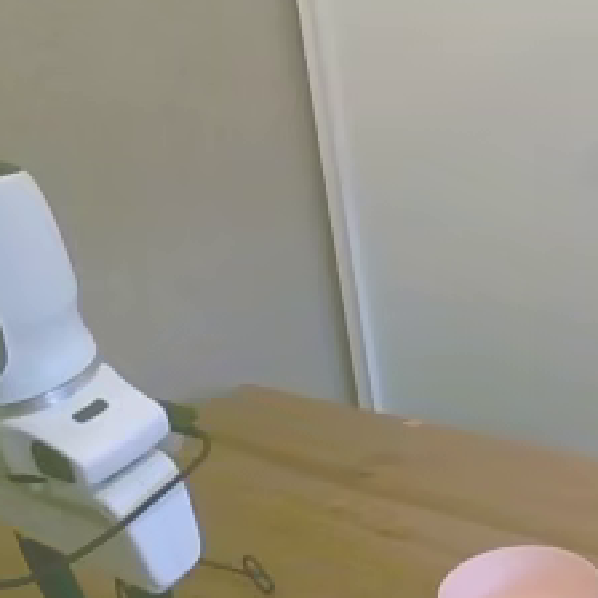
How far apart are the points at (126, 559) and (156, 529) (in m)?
0.034
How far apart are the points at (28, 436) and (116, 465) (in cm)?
5.4
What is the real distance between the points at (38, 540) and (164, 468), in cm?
15.3
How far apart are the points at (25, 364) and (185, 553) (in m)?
0.144
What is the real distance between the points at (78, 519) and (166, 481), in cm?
7.0
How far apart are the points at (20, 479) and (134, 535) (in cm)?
9.1
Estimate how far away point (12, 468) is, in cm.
61.0
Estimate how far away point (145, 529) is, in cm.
59.4
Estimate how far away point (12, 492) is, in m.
0.675
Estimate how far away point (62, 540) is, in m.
0.658
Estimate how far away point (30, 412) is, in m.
0.598
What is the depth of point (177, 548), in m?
0.611
